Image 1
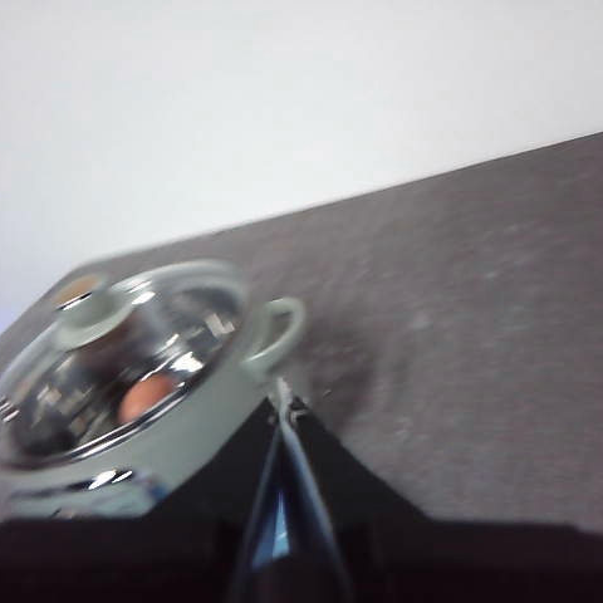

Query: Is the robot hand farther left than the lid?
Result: No.
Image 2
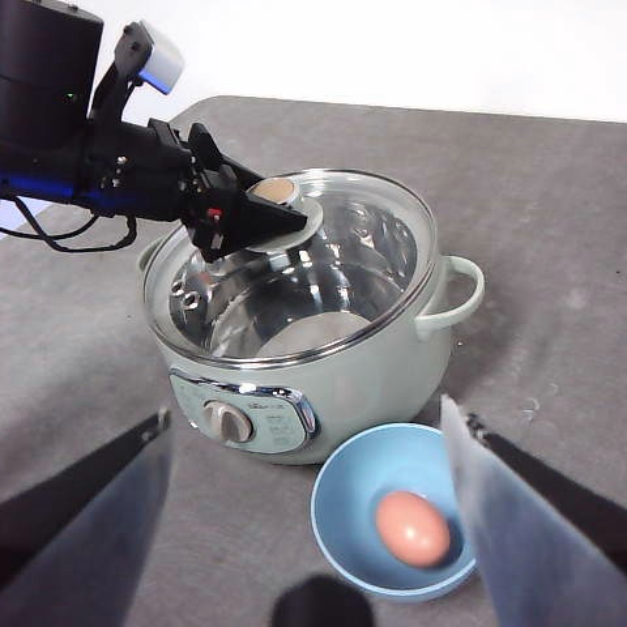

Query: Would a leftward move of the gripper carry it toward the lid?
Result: Yes.
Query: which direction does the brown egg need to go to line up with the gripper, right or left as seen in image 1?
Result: Right.
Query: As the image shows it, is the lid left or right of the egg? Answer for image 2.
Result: Left.
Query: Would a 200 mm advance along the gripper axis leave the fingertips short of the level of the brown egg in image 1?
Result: Yes.
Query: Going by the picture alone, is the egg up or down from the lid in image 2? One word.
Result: Down.
